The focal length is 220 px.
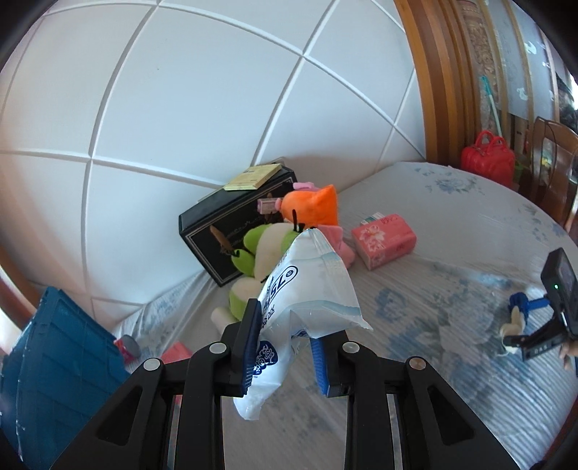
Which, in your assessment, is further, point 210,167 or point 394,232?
point 210,167

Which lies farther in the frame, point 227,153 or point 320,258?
point 227,153

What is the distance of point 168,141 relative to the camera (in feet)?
1.42

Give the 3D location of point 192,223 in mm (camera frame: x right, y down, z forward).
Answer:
(-195, -49, 440)

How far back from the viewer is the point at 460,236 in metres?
0.40

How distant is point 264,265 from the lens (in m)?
0.38

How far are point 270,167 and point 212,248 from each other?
0.23 meters

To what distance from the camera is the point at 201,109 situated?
42.6 centimetres

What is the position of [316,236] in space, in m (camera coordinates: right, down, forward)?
(0.017, -0.006, 0.121)

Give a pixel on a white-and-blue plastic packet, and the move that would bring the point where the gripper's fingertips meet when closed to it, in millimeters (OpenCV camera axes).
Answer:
[307, 286], offset (10, -18, -37)

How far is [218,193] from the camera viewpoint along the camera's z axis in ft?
1.69

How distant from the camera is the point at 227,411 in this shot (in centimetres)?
30.4

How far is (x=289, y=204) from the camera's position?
1.407 ft

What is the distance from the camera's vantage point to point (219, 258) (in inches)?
19.68

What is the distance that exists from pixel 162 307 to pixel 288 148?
574mm

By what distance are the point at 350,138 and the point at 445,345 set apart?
24.63 inches

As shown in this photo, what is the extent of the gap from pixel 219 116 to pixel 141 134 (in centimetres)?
19.4

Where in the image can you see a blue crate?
[47,376]

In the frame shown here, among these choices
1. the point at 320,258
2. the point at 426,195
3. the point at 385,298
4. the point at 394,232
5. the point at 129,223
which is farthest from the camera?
the point at 426,195
